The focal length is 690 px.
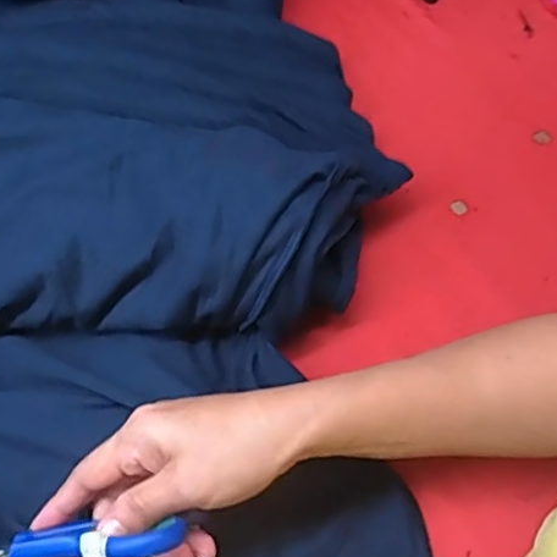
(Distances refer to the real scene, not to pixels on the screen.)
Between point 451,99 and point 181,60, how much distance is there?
9.14 inches

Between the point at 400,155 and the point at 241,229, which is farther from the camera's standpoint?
the point at 400,155

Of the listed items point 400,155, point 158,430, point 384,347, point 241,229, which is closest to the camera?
point 158,430

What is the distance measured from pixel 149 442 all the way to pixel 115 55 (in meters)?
0.265

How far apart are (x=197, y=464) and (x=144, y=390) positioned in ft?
0.313

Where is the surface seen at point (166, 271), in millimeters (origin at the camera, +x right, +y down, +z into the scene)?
(-66, -5, 417)

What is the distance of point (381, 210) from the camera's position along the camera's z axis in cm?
52.1

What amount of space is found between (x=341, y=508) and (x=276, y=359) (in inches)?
3.88

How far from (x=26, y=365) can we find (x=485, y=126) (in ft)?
1.285

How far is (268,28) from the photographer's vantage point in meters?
0.518

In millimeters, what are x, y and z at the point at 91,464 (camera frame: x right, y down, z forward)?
(-94, 94, 365)

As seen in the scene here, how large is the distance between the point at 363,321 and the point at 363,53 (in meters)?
0.248

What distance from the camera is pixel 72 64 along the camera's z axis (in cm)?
46.0

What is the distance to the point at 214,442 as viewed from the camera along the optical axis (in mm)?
348

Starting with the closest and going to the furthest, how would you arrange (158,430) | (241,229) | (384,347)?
(158,430), (241,229), (384,347)

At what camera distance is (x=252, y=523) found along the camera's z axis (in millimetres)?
416

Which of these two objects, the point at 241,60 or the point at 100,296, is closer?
the point at 100,296

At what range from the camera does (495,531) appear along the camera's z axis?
0.440 metres

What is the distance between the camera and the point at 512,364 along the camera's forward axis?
38.1cm

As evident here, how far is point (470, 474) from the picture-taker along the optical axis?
0.454m

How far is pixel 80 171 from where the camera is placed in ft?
1.370

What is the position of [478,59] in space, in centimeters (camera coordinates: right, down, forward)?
(17.7, -19.4, 59.2)

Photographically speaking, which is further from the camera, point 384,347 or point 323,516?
point 384,347
